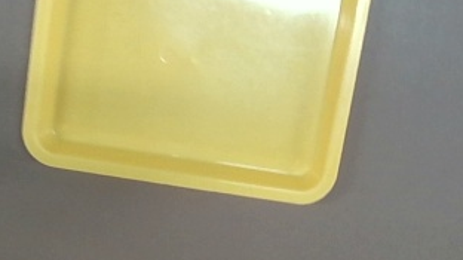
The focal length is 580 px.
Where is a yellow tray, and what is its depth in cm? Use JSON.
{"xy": [196, 51], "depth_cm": 61.2}
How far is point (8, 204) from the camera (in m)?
0.633
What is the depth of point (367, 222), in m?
0.634
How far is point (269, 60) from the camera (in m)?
0.613
